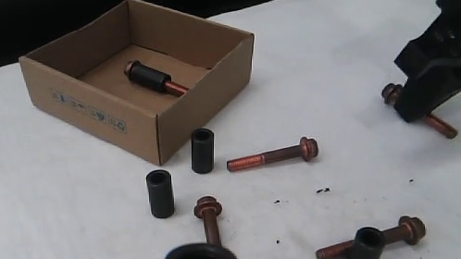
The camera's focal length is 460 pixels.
1. If you pull the cardboard box at pixel (x=78, y=82) toward the centre of the photo, on which side of it are you, right or left?
Right.
2. Would the white cloth at pixel (x=31, y=237) be cut away before the middle if you cropped the photo bit by bit from its left side?
Yes.
